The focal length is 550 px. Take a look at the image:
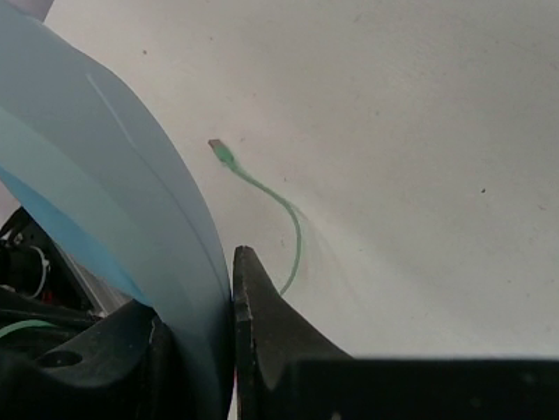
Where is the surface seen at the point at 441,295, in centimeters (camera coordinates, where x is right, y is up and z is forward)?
(11.5, -6.0, 39.9)

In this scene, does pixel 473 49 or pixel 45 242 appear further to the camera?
pixel 45 242

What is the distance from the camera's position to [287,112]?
50.0cm

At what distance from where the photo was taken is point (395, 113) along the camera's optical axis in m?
0.438

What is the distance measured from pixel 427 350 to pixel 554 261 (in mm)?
105

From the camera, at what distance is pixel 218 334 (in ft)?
0.326

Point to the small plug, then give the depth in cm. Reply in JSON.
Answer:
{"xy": [218, 148], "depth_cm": 54.4}

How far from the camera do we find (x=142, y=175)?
8.3 cm

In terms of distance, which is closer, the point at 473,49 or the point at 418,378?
the point at 418,378

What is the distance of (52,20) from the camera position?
2.538 feet

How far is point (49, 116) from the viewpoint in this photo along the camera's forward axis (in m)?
0.070

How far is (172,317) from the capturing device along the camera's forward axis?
3.66 inches

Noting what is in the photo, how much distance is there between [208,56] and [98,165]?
0.522 metres

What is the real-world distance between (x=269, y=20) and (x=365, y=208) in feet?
0.712

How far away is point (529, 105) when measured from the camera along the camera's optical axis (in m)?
0.382

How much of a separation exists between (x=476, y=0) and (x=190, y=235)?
0.394 m

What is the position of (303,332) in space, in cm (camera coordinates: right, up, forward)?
(0.4, -2.0, 9.0)

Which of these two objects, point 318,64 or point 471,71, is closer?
point 471,71
